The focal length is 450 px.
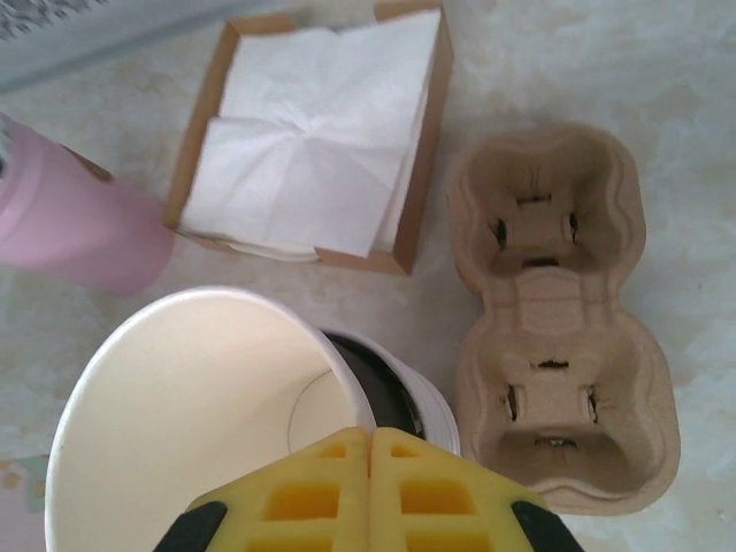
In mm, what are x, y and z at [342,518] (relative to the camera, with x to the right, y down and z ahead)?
(-4, 32, 61)

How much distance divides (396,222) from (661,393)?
0.601 feet

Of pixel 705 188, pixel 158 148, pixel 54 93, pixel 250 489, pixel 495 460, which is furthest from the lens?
pixel 54 93

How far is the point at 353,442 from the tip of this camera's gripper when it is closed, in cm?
1.2

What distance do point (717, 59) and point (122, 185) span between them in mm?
485

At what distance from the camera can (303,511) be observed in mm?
73

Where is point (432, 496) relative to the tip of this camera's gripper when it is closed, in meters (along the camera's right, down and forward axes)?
(0.010, -0.001, -0.021)

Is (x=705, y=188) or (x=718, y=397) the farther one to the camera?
(x=705, y=188)

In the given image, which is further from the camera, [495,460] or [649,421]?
[495,460]

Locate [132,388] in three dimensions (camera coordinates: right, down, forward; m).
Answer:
(-0.066, 0.030, 0.127)

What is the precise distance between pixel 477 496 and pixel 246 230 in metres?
0.323

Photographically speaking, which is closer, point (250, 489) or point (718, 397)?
point (250, 489)

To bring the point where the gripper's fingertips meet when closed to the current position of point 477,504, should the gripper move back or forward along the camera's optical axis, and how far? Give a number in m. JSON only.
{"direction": "back", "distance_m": 0.029}

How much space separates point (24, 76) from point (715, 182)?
788 millimetres

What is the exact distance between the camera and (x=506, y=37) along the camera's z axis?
385 mm

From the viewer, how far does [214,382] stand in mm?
148

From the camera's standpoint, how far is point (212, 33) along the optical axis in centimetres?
50.2

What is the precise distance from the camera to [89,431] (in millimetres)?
119

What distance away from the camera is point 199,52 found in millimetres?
501

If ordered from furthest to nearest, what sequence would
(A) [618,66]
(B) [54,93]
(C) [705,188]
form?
(B) [54,93]
(A) [618,66]
(C) [705,188]

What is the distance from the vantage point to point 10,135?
1.004 feet

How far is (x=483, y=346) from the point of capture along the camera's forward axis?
0.839 feet

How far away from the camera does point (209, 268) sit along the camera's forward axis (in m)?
0.421

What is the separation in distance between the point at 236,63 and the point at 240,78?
2.1 cm

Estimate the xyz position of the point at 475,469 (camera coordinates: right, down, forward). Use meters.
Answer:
(0.017, 0.031, 0.073)

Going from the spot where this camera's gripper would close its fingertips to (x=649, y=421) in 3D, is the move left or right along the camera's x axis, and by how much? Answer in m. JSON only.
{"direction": "right", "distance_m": 0.137}

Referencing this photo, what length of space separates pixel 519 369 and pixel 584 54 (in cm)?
26.2
